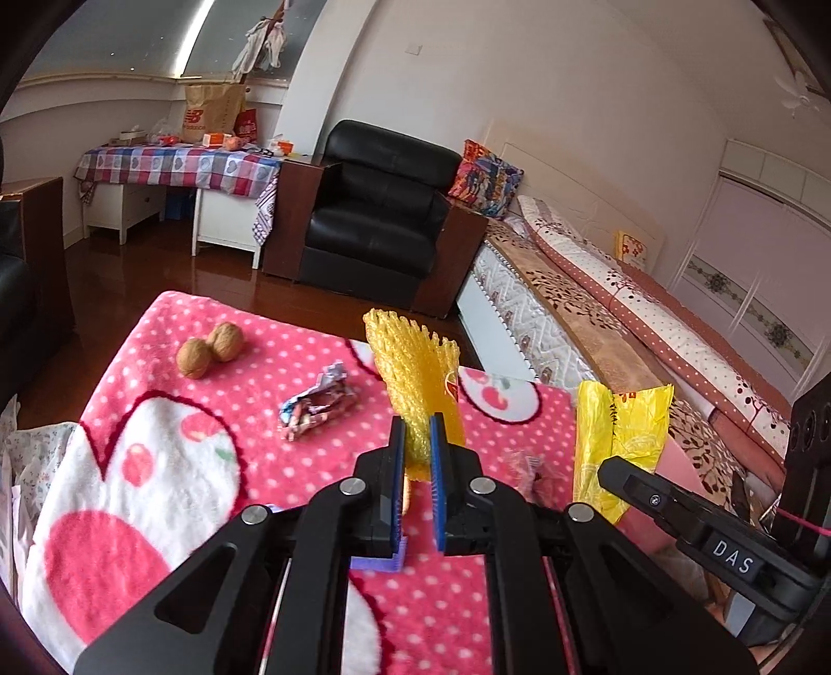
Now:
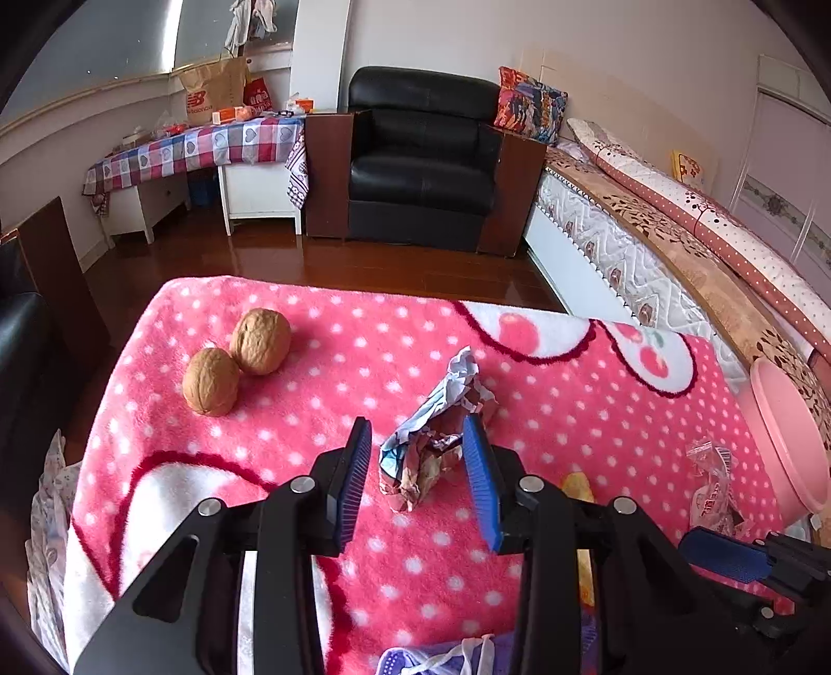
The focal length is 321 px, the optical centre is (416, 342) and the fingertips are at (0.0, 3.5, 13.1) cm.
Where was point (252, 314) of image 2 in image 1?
[224, 324]
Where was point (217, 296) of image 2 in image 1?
[201, 309]
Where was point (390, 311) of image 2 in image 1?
[304, 339]
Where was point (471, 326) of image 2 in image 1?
[352, 355]
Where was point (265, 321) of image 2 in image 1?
[231, 330]
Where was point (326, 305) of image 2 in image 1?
[267, 328]
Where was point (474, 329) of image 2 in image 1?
[354, 357]
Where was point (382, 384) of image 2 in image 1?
[291, 378]
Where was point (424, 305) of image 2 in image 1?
[325, 338]
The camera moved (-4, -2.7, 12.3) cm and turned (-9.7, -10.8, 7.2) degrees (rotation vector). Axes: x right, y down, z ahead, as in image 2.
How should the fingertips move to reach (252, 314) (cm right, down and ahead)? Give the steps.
Match in image 1: (224, 324)
Lens distortion: too large to triangulate
Depth by eye ≈ 15.5 cm
Right of the camera ≈ -8.8 cm
Down from the camera ≈ -1.5 cm
From the fingertips = (right, down, depth) − fingertips = (-8.8, -1.5, 15.5) − (0.0, 3.5, 13.1) = (-8.8, -5.0, 2.4) cm
Is that point where the fingertips would close? no
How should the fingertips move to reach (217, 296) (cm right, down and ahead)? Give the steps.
Match in image 1: (201, 309)
Lens distortion: too large to triangulate
Depth by eye ≈ 18.3 cm
Right of the camera ≈ -13.4 cm
Down from the camera ≈ -3.0 cm
From the fingertips = (right, down, depth) − fingertips = (-13.4, -3.0, 18.3) − (0.0, 3.5, 13.1) = (-13.4, -6.5, 5.2) cm
Is that point where the fingertips would close? no
